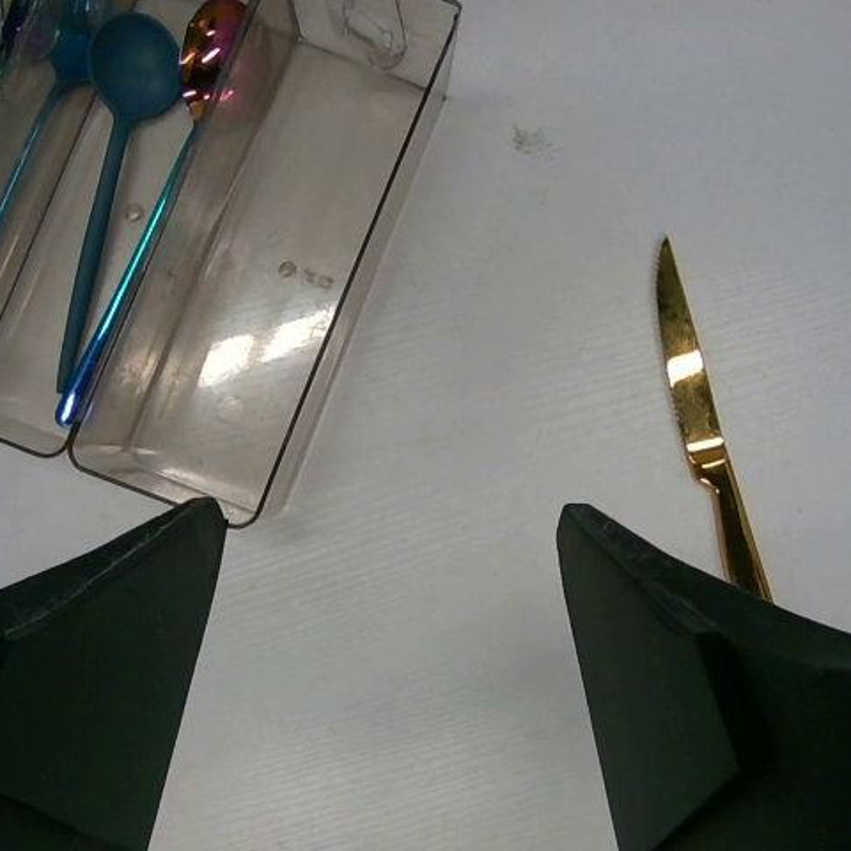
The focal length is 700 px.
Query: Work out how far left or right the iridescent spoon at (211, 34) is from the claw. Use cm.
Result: 8.7 to the left
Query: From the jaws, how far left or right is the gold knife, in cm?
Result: 13.8 to the right
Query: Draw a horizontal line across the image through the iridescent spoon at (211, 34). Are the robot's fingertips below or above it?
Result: below
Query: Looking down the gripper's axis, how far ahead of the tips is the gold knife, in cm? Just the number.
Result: 13.8
